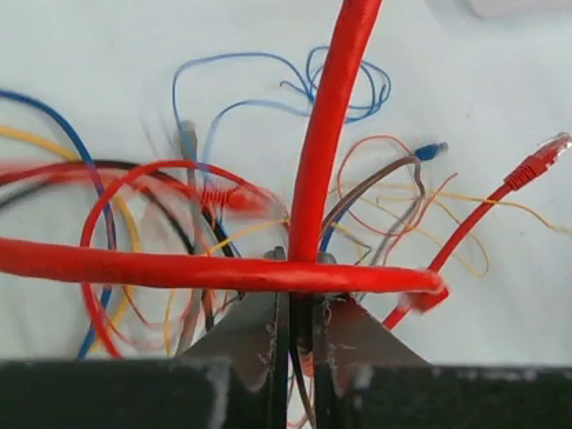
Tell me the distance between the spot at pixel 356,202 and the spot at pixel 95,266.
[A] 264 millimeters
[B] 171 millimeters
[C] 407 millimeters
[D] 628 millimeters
[C]
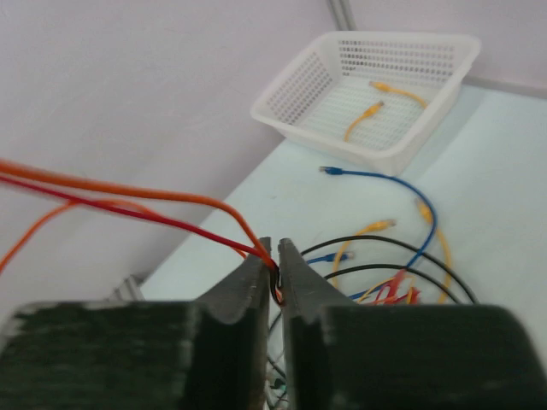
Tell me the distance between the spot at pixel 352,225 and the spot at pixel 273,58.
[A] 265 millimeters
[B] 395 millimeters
[B]
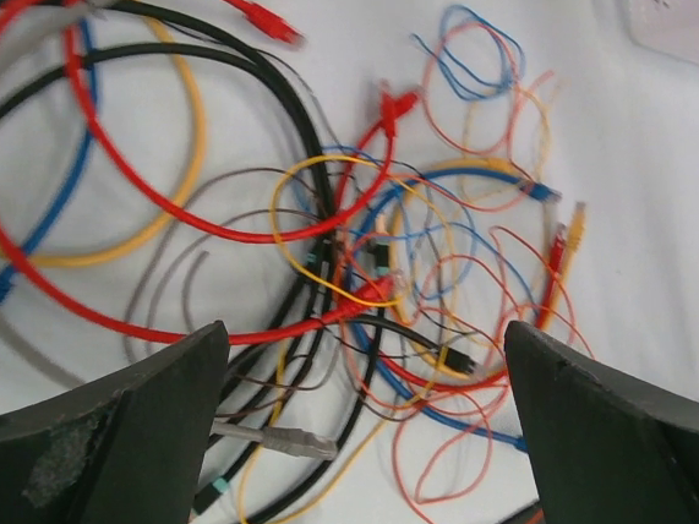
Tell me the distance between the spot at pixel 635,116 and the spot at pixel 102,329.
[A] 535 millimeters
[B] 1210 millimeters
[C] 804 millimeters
[A]
